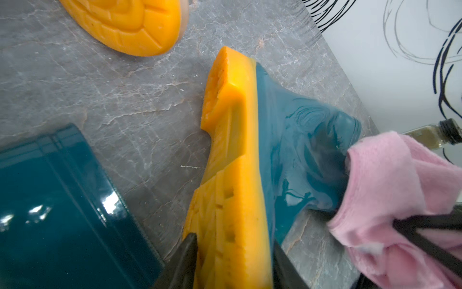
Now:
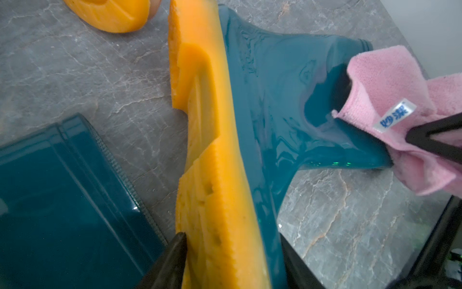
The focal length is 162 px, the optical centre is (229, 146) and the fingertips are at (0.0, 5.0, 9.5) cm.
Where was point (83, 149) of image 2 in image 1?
[79, 159]
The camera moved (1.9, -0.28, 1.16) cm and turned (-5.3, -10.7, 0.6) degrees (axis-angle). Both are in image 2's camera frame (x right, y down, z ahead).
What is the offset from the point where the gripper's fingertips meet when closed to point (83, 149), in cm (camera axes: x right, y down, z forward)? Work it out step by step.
Match in image 1: (79, 159)
Lens distortion: small
Corrected for the turn = (79, 159) rotated by (5.3, 10.7, -0.6) degrees = (128, 144)
Shift in x = 128 − 83 = 45 px
Pixels from centre = 128 − 229 = -101 px
Depth = (focal length × move right − pixels from centre × move ahead) ÷ shift = (162 × 1.9 − (-101) × 1.16) ÷ 45 = (307.8 − (-117.16)) ÷ 45 = 424.96 ÷ 45 = 9.4 cm
Right of the camera = (x − centre x) × depth ÷ focal length = (83 − 229) × 9.4 ÷ 162 = -8.5 cm
Down from the camera = (y − centre y) × depth ÷ focal length = (149 − 146) × 9.4 ÷ 162 = 0.2 cm
Offset = (right, down, depth) − fingertips = (-8.5, 0.2, 9.4) − (0.0, 5.0, 9.5) = (-8.5, -4.8, -0.1) cm
Between the fingers? no
